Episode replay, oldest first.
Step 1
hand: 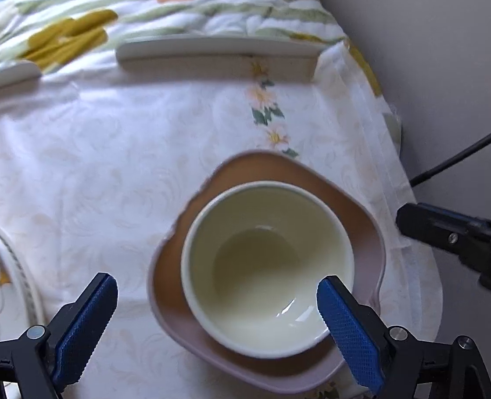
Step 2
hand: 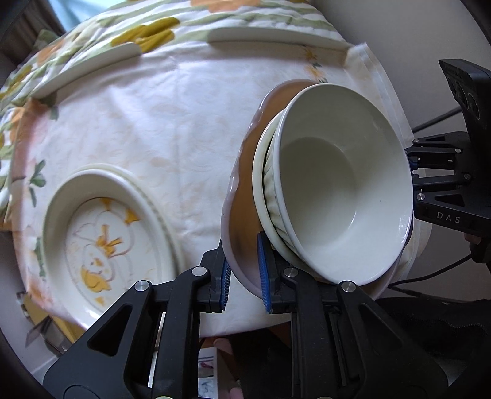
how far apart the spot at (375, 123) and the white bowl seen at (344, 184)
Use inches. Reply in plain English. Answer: The spot at (375, 123) and the white bowl seen at (344, 184) sit about 2.1 inches from each other.
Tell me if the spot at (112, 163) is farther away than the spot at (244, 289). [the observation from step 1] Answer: yes
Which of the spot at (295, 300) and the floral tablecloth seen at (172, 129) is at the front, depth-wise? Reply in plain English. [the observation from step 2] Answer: Between the spot at (295, 300) and the floral tablecloth seen at (172, 129), the one closer to the camera is the spot at (295, 300).
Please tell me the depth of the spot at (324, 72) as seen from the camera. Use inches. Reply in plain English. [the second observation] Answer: The depth at the spot at (324, 72) is 9.7 inches.
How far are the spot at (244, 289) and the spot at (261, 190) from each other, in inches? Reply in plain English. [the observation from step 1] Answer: As the crow flies, the spot at (244, 289) to the spot at (261, 190) is 2.8 inches.
